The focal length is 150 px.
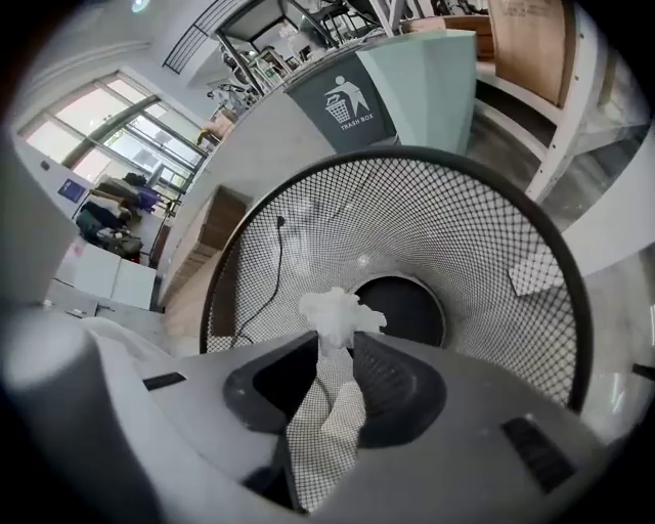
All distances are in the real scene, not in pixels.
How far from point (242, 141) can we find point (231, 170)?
0.504 ft

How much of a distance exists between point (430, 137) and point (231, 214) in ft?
2.70

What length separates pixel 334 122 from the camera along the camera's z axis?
373mm

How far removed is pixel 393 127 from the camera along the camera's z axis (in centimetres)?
37.8

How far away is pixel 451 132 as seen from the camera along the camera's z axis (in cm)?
20.6

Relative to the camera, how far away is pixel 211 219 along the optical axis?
55.8 cm

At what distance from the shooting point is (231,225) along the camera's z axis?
0.66 metres

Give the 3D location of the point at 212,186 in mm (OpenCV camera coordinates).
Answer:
(-610, -355, 628)

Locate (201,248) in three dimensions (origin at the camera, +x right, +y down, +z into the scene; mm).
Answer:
(-528, -33, 511)

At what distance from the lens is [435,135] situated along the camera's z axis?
22.6cm

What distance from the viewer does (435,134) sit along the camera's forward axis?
22.4cm

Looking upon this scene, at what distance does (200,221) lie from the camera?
559 mm

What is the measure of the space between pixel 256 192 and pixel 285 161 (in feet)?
0.79

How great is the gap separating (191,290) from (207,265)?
20.9 centimetres

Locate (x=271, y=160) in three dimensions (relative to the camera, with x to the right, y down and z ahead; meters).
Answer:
(-0.270, -0.429, 0.596)

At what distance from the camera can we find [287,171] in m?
0.66

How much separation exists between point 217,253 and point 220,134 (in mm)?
4963
